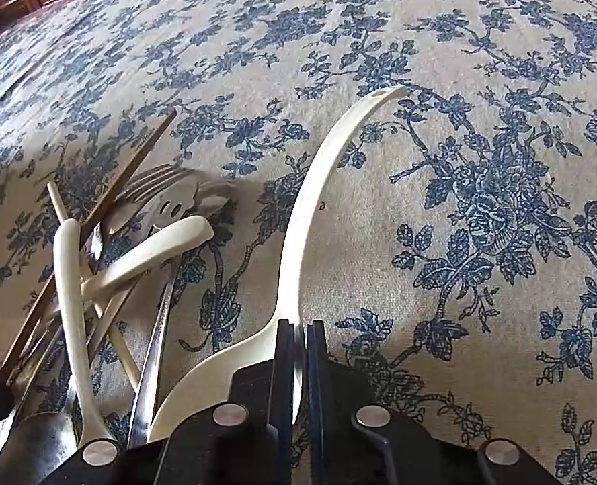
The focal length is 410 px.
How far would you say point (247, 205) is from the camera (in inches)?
7.26

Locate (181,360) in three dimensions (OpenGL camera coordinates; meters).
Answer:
(-0.044, -0.044, -0.147)

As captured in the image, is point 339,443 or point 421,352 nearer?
point 339,443

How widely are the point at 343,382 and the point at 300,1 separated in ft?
1.05

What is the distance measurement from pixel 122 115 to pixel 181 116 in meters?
0.05

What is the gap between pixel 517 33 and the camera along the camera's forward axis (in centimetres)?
22.8

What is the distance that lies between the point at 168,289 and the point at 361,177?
0.10 meters

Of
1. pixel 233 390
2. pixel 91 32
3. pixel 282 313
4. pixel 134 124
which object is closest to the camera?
pixel 233 390

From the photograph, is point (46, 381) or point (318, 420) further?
point (46, 381)

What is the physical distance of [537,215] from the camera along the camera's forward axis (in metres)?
0.15

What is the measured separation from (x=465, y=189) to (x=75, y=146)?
24.6cm

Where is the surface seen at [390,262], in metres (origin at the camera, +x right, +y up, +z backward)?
(0.035, -0.007, -0.153)

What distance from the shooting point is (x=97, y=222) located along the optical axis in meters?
0.20

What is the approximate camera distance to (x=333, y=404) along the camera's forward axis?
86mm

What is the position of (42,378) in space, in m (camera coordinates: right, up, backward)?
(-0.115, -0.062, -0.153)

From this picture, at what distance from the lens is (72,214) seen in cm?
21.0

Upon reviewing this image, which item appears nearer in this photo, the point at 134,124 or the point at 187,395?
the point at 187,395

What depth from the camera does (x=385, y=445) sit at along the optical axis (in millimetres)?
71

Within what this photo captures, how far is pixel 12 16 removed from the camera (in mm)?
1252

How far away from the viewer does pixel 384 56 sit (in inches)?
9.22

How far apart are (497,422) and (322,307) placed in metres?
0.07

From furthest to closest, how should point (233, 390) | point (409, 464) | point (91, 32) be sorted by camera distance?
point (91, 32) → point (233, 390) → point (409, 464)

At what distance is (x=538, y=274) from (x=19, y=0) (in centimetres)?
191.0
